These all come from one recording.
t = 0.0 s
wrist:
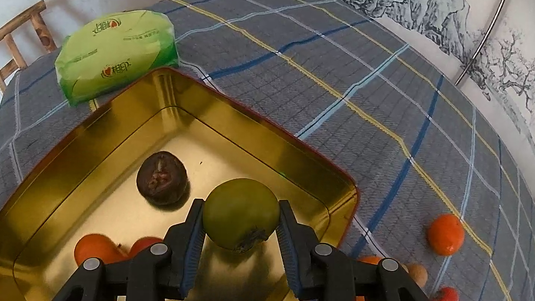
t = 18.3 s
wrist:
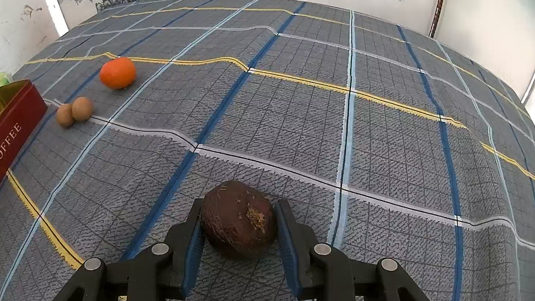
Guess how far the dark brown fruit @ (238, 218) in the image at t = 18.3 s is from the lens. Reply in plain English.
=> That's 3.8 inches.
